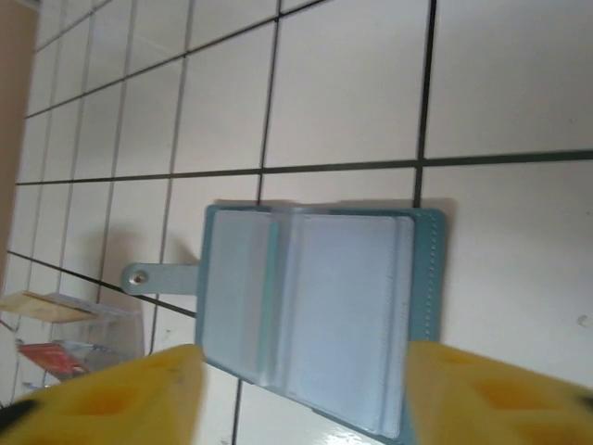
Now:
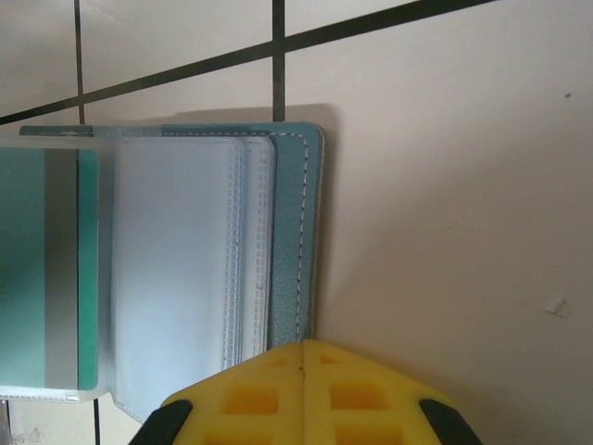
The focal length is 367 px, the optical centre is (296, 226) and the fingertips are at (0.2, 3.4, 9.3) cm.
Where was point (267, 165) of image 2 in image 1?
[411, 234]
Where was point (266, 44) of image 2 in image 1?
[411, 161]
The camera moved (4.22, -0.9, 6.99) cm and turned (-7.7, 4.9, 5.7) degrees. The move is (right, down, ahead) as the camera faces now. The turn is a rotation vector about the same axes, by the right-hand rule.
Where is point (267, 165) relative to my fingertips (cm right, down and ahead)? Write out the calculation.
Match in image 1: (411, 234)
Lens distortion: small
With the camera's turn undone = (411, 234) rotated by (7.7, -4.9, -5.7) degrees = (376, 175)
Parallax in x = 376 − 267 = 109 px
Pixels from centre = 376 − 296 = 80 px
Depth = (focal length × move right − pixels from centre × move ahead) ÷ parallax = (367 × 4.22 − 80 × 6.99) ÷ 109 = (1548.74 − 559.2) ÷ 109 = 989.54 ÷ 109 = 9.1 cm
Right of the camera = (x − centre x) × depth ÷ focal length = (267 − 296) × 9.1 ÷ 367 = -0.7 cm
Down from the camera = (y − centre y) × depth ÷ focal length = (165 − 226) × 9.1 ÷ 367 = -1.5 cm
From the fingertips = (right, down, depth) − fingertips = (-0.7, -1.5, 9.1) − (0.2, 3.4, 9.3) = (-0.9, -4.9, -0.2) cm
Is that point where the fingertips would close? no
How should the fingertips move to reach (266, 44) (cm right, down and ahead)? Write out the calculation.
Match in image 1: (411, 161)
Lens distortion: small
With the camera's turn undone = (411, 161) rotated by (7.7, -4.9, -5.7) degrees = (371, 101)
Parallax in x = 371 − 266 = 105 px
Pixels from centre = 371 − 296 = 75 px
Depth = (focal length × move right − pixels from centre × move ahead) ÷ parallax = (367 × 4.22 − 75 × 6.99) ÷ 105 = (1548.74 − 524.25) ÷ 105 = 1024.49 ÷ 105 = 9.8 cm
Right of the camera = (x − centre x) × depth ÷ focal length = (266 − 296) × 9.8 ÷ 367 = -0.8 cm
Down from the camera = (y − centre y) × depth ÷ focal length = (44 − 226) × 9.8 ÷ 367 = -4.9 cm
From the fingertips = (right, down, depth) − fingertips = (-0.8, -4.9, 9.8) − (0.2, 3.4, 9.3) = (-1.0, -8.3, 0.5) cm
Is that point where the fingertips would close? no
